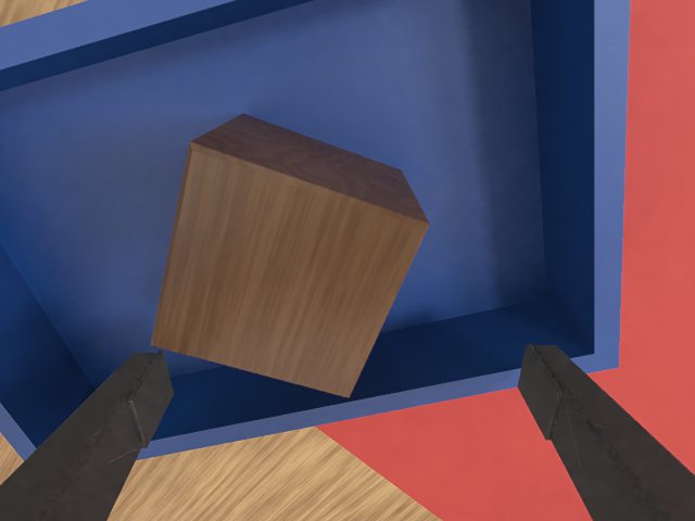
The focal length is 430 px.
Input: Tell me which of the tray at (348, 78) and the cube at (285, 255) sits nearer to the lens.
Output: cube
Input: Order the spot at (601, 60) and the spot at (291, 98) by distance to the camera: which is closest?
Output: spot at (601, 60)
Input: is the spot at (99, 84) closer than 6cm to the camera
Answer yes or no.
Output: No
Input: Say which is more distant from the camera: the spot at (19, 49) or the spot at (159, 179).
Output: spot at (159, 179)
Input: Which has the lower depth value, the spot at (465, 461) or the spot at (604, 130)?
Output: spot at (604, 130)
